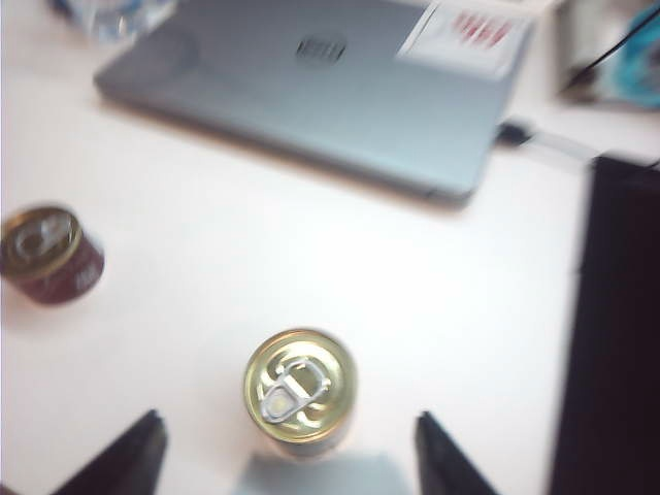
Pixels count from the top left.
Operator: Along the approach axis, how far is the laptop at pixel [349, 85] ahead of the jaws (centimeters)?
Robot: About 32.9 cm.
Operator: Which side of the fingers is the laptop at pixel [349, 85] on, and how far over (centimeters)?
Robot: 1.3 cm to the right.
